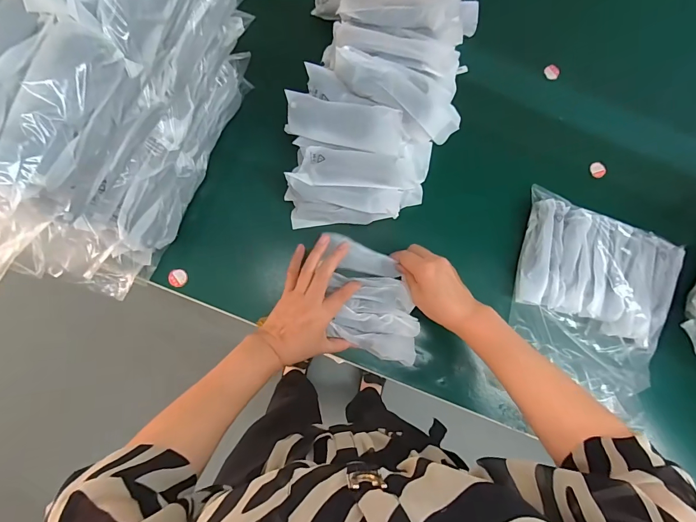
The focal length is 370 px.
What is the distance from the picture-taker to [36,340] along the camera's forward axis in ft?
4.723

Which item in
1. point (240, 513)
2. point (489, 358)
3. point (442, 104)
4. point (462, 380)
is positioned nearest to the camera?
point (240, 513)

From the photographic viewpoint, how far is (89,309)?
5.232 feet

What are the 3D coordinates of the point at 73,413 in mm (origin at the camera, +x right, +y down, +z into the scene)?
(-1187, 660, 1593)

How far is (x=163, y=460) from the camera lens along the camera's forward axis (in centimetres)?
32.0

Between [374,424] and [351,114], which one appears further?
[374,424]

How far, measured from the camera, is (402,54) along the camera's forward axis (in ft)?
1.524

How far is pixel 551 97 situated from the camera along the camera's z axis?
586mm

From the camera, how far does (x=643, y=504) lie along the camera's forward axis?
25.8 cm

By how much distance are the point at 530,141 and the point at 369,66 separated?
34.5 centimetres

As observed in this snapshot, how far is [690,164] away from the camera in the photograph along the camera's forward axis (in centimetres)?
59.6

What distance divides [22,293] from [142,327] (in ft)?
1.658

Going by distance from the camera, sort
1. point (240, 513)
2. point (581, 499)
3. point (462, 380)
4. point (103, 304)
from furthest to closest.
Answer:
point (103, 304), point (462, 380), point (581, 499), point (240, 513)

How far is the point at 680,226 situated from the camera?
0.600 metres

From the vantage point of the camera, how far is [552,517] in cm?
30.0

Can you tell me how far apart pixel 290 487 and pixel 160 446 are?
15.1cm

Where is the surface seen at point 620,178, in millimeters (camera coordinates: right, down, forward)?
(416, -126, 564)

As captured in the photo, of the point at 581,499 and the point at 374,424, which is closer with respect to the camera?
the point at 581,499

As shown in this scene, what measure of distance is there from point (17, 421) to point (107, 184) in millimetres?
1684

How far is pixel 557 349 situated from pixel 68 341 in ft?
5.929

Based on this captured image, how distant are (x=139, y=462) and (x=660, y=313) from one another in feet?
2.116

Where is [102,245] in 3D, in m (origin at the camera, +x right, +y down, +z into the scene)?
(-0.268, -0.017, 0.403)

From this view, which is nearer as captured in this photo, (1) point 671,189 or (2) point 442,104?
(2) point 442,104
